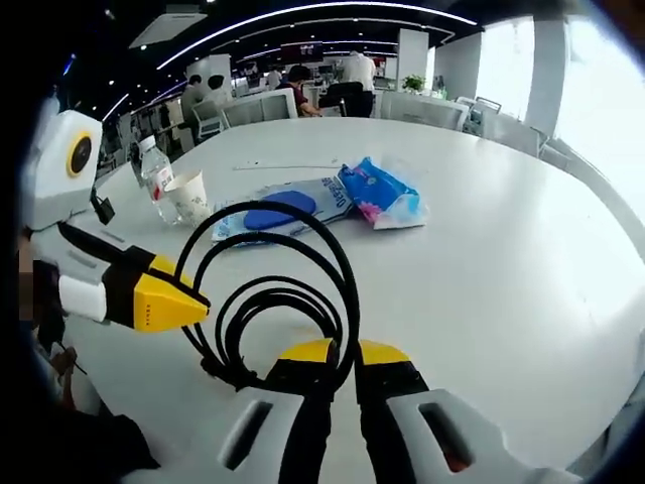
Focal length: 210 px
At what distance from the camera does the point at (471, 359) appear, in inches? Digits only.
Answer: 6.6
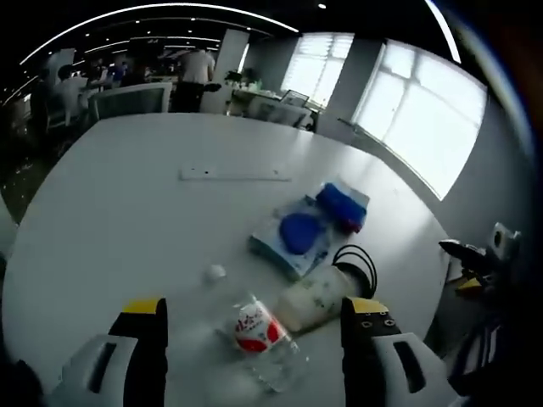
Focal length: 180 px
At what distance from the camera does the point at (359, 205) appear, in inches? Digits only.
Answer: 15.3
